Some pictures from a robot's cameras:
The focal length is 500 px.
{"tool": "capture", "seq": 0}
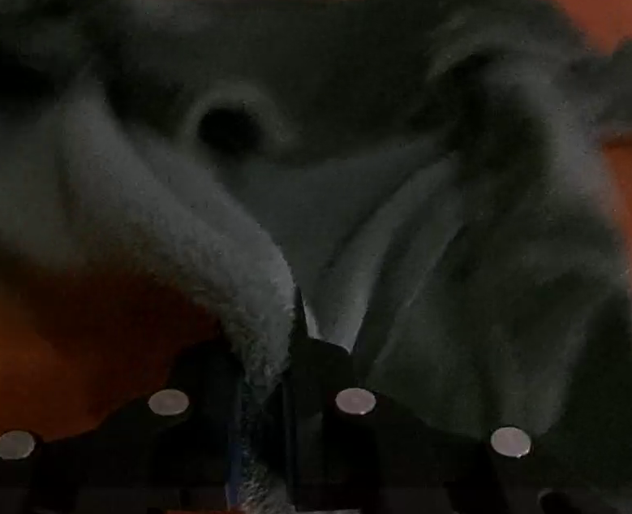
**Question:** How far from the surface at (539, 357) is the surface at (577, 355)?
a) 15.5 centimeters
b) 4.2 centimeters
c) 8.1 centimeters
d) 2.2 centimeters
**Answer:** d) 2.2 centimeters

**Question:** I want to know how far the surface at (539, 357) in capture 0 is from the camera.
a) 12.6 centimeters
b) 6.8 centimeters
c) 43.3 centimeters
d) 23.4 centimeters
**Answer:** d) 23.4 centimeters

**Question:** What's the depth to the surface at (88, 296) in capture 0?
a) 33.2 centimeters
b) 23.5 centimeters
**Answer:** b) 23.5 centimeters

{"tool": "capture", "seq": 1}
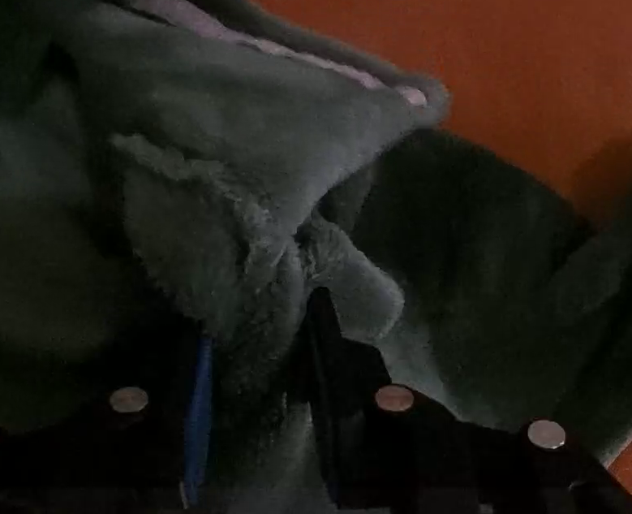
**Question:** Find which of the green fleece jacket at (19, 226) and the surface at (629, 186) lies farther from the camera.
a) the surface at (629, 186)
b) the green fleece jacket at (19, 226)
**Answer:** a) the surface at (629, 186)

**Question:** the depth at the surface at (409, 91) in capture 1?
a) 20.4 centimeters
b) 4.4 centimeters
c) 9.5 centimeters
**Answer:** a) 20.4 centimeters

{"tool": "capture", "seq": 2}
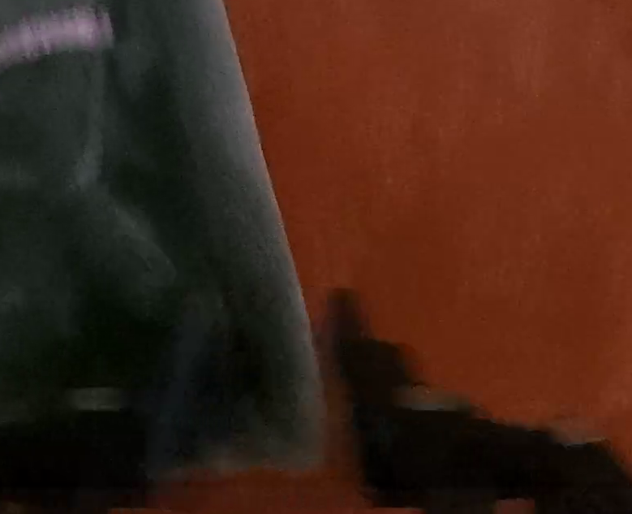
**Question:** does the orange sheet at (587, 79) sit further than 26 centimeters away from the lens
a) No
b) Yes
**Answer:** a) No

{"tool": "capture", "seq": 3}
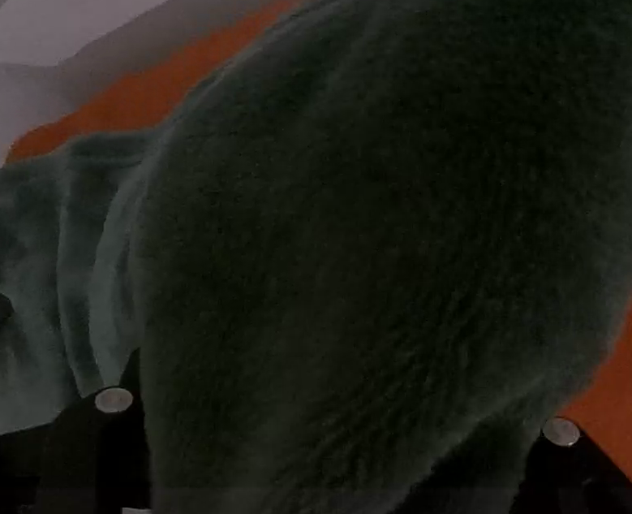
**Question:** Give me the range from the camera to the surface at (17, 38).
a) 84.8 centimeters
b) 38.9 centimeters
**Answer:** a) 84.8 centimeters

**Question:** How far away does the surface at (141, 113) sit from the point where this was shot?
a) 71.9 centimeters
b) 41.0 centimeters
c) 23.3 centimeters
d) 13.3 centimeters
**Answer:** a) 71.9 centimeters

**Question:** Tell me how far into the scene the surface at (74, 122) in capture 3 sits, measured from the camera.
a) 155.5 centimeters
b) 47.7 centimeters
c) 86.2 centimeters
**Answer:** c) 86.2 centimeters

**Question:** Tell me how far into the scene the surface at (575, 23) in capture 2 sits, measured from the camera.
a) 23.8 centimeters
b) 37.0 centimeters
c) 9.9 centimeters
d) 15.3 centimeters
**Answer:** d) 15.3 centimeters

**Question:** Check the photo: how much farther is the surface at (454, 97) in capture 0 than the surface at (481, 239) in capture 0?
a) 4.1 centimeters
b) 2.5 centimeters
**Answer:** a) 4.1 centimeters

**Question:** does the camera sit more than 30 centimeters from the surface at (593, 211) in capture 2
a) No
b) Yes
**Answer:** a) No

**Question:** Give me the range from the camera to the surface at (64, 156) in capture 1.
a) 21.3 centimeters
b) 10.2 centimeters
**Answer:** a) 21.3 centimeters

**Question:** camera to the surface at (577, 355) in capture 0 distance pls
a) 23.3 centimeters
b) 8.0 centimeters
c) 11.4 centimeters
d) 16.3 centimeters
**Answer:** a) 23.3 centimeters

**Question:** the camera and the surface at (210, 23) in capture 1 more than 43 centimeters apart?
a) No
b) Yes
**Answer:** a) No

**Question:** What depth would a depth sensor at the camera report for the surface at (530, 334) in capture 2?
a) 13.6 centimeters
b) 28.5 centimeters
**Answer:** a) 13.6 centimeters

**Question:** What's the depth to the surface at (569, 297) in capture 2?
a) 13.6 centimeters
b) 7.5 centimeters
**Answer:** a) 13.6 centimeters

